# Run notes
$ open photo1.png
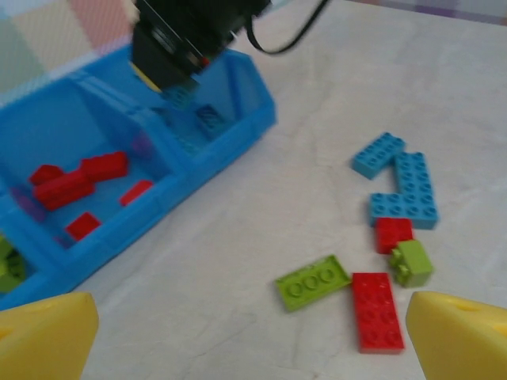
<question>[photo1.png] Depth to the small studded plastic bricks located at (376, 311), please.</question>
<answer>25.6 centimeters</answer>
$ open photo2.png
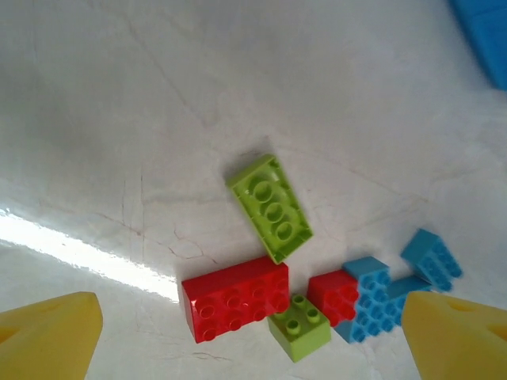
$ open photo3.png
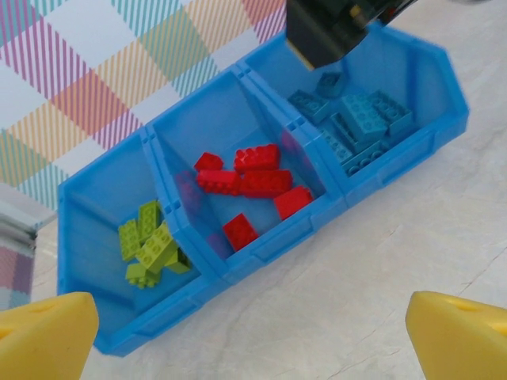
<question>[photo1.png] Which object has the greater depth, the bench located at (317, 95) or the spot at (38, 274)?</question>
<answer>the bench located at (317, 95)</answer>
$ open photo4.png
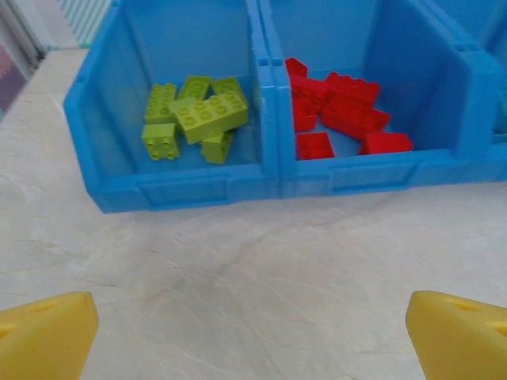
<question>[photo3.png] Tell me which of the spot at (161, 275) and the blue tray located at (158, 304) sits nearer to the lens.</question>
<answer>the blue tray located at (158, 304)</answer>
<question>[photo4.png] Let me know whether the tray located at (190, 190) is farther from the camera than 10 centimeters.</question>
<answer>yes</answer>
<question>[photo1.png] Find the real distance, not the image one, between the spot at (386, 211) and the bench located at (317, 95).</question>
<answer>25.5 centimeters</answer>
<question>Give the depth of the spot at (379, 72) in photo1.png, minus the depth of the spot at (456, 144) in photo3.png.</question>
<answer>16.2 centimeters</answer>
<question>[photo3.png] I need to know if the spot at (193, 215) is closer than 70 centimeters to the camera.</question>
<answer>yes</answer>
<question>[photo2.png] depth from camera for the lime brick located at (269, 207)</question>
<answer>18.1 centimeters</answer>
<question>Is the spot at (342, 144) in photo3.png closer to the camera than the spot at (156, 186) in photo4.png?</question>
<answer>no</answer>
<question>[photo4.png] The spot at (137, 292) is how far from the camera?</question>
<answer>24.9 centimeters</answer>
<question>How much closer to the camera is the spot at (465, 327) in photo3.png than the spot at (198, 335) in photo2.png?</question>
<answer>10.8 centimeters</answer>
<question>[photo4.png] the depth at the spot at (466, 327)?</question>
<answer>6.9 centimeters</answer>
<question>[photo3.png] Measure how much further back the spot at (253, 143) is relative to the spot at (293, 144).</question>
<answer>15.2 centimeters</answer>
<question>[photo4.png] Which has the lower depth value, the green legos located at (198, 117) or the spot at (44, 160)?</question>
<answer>the green legos located at (198, 117)</answer>
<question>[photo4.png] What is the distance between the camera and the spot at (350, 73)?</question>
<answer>41.3 centimeters</answer>
